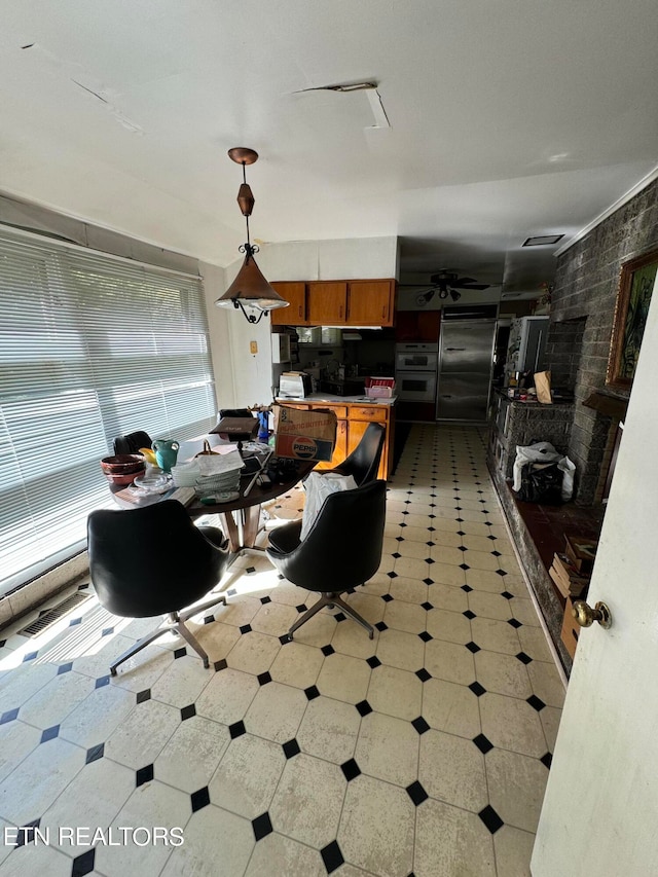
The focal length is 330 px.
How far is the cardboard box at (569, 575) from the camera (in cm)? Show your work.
Opposite edges: (551, 563), (581, 595)
Real size: about 22.3 cm
Apparent size = sqrt((581 - 551)^2 + (595 - 563)^2) = 44 px
Distance = focal length * real size / apparent size = 330 * 22.3 / 44 = 167.2 cm
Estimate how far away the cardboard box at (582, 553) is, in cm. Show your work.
Opposite edges: (580, 536), (580, 574)
Real size: about 20.1 cm
Apparent size = 574 - 536 = 38 px
Distance = focal length * real size / apparent size = 330 * 20.1 / 38 = 174.6 cm
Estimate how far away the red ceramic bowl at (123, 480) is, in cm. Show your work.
Opposite edges: (106, 478), (144, 474)
Real size: about 22.5 cm
Apparent size = sqrt((144 - 106)^2 + (478 - 474)^2) = 38 px
Distance = focal length * real size / apparent size = 330 * 22.5 / 38 = 195.4 cm
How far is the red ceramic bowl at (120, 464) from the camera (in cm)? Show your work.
Opposite edges: (101, 465), (144, 463)
Real size: about 25.9 cm
Apparent size = sqrt((144 - 101)^2 + (465 - 463)^2) = 43 px
Distance = focal length * real size / apparent size = 330 * 25.9 / 43 = 198.8 cm
